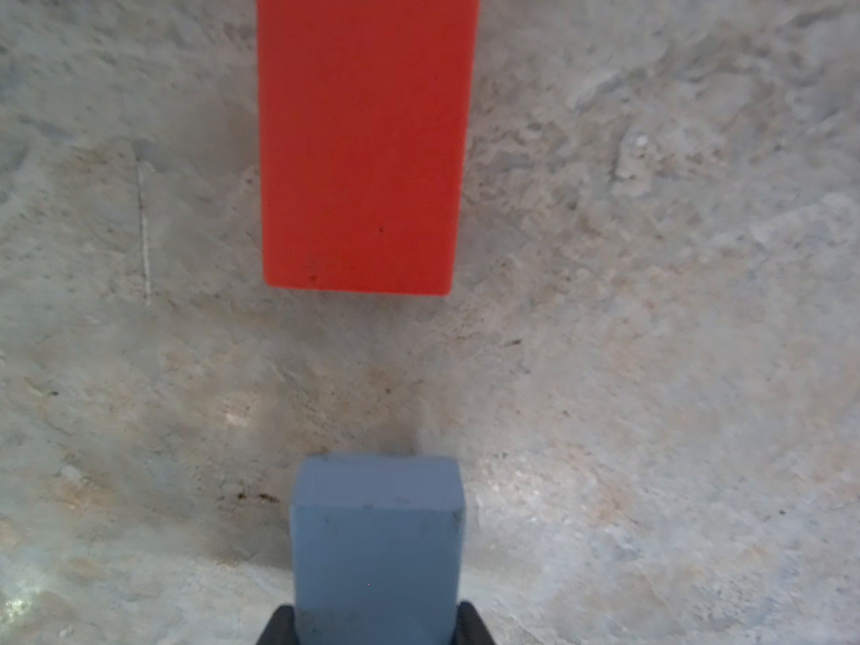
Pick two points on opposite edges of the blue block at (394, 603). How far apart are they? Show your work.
Real span ≈ 2.7 cm
Opposite edges: (296, 603), (455, 603)
Apparent span = 455 − 296 = 159 px
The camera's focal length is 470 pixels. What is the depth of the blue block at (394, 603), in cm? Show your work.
Depth = focal length × real span ÷ apparent span = 470 × 2.7 ÷ 159 = 8.0 cm
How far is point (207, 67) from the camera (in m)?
0.074
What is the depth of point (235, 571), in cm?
10.5
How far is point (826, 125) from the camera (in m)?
0.076
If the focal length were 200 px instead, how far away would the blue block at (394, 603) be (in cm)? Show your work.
Depth = focal length × real span ÷ apparent span = 200 × 2.7 ÷ 159 = 3.4 cm
